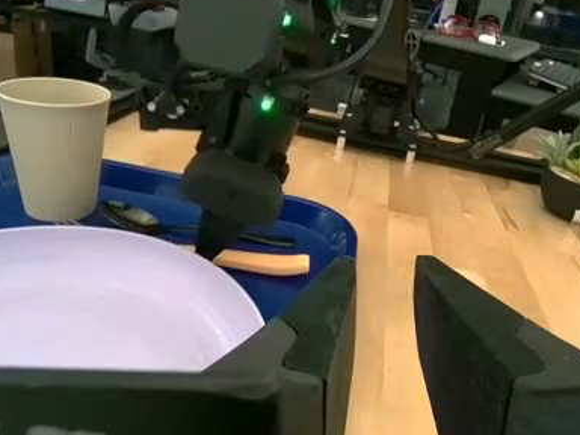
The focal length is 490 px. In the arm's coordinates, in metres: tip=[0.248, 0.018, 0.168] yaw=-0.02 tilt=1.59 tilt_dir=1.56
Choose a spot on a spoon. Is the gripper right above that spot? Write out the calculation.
Spoon: at (130, 218)
Where the gripper would land: below the picture
Offset right in the picture ≈ -0.169 m
Offset up in the picture ≈ 0.301 m
Picture right, in the arm's axes = (cos(yaw), sin(yaw)) = (cos(-0.02), sin(-0.02)) = (1.000, -0.020)
Picture up, in the arm's axes = (-sin(yaw), cos(yaw)) = (0.020, 1.000)
Move = offset right · picture right + offset up · picture up = -0.169 · (1.000, -0.020) + 0.301 · (0.020, 1.000) = (-0.163, 0.304) m
New position = tip + move = (0.248, 0.018) + (-0.163, 0.304) = (0.085, 0.322) m
Length of the move = √((-0.163)² + 0.304²) = 0.345 m
Lined up (within 0.02 m)? 0.345 ≥ 0.02, so no
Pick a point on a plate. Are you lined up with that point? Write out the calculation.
Plate: at (40, 296)
Where the gripper would land: below the picture
Offset right in the picture ≈ -0.185 m
Offset up in the picture ≈ 0.190 m
Picture right, in the arm's axes = (cos(yaw), sin(yaw)) = (cos(-0.02), sin(-0.02)) = (1.000, -0.020)
Picture up, in the arm's axes = (-sin(yaw), cos(yaw)) = (0.020, 1.000)
Move = offset right · picture right + offset up · picture up = -0.185 · (1.000, -0.020) + 0.190 · (0.020, 1.000) = (-0.181, 0.194) m
New position = tip + move = (0.248, 0.018) + (-0.181, 0.194) = (0.067, 0.212) m
Length of the move = √((-0.181)² + 0.194²) = 0.265 m
Lined up (within 0.02 m)? 0.265 ≥ 0.02, so no
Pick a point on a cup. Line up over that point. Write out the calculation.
Cup: at (53, 106)
Where the gripper would land: below the picture
Offset right in the picture ≈ -0.225 m
Offset up in the picture ≈ 0.276 m
Picture right, in the arm's axes = (cos(yaw), sin(yaw)) = (cos(-0.02), sin(-0.02)) = (1.000, -0.020)
Picture up, in the arm's axes = (-sin(yaw), cos(yaw)) = (0.020, 1.000)
Move = offset right · picture right + offset up · picture up = -0.225 · (1.000, -0.020) + 0.276 · (0.020, 1.000) = (-0.219, 0.281) m
New position = tip + move = (0.248, 0.018) + (-0.219, 0.281) = (0.029, 0.299) m
Length of the move = √((-0.219)² + 0.281²) = 0.356 m
Lined up before moving (within 0.02 m)? 0.356 ≥ 0.02, so no
